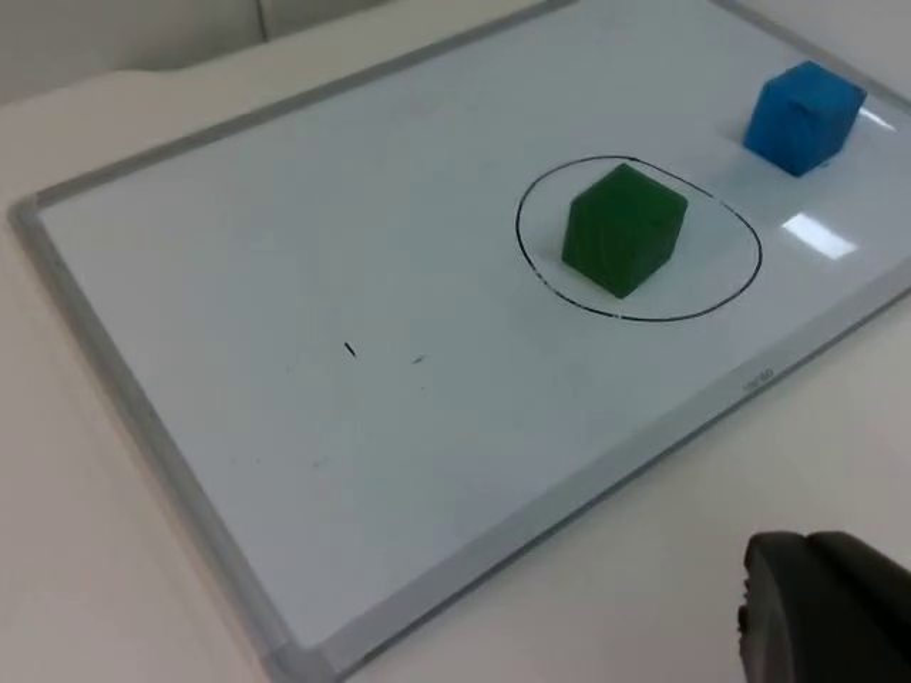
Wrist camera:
Is the circle lost if only the right half of the frame is kept?
=> no
Which side of the image centre has room free of the green cube at pixel <628, 216>, right or left?
=> left
Which of the green cube at pixel <628, 216> or the blue cube at pixel <807, 107> would a right-to-left scan of the image pass over second?
=> the green cube
If the photo is cropped starting at the lower edge, would the circle be removed before the blue cube at pixel <807, 107>?
=> yes
